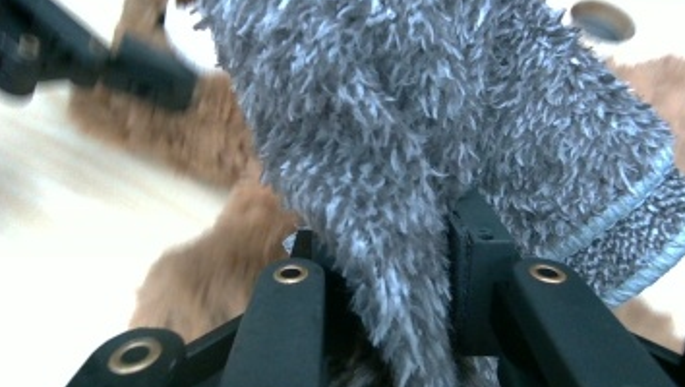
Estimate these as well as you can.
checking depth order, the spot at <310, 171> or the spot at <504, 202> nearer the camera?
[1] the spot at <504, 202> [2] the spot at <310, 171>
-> [2]
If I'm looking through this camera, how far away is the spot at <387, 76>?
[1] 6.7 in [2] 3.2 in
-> [2]
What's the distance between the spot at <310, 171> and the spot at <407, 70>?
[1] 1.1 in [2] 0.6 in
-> [1]
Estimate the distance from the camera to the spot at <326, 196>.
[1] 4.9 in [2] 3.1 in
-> [2]
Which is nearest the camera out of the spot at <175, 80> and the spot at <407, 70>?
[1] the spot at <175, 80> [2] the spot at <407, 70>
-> [2]
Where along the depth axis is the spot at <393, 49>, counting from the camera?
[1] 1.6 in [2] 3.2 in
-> [2]
